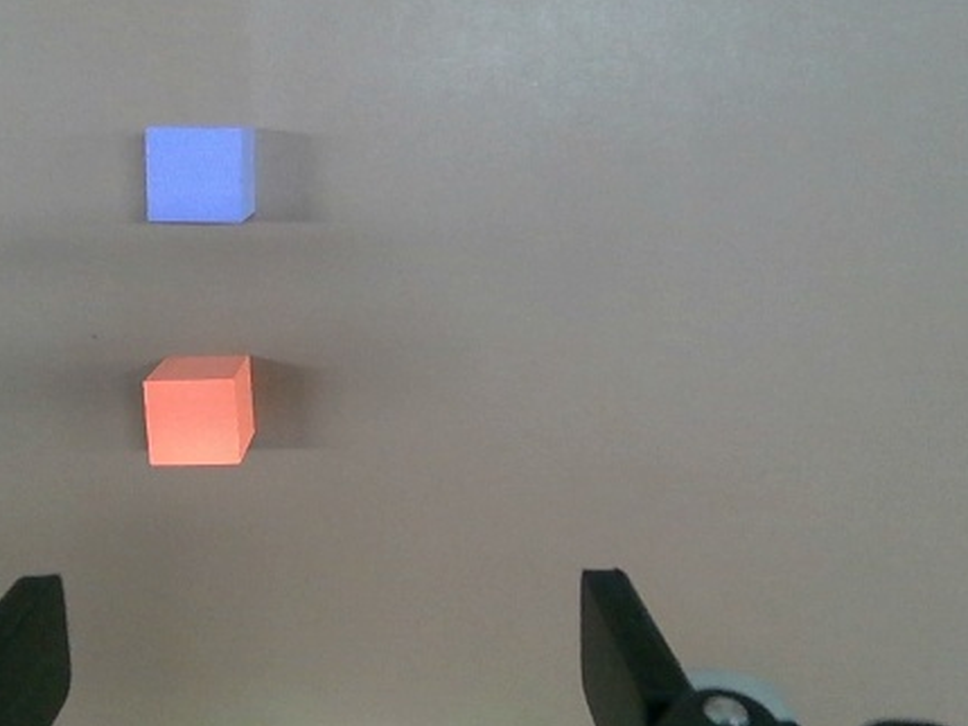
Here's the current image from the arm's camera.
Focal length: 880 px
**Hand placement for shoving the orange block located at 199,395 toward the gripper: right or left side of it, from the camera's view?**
left

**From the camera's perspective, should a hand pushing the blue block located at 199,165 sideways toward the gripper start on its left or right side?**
left

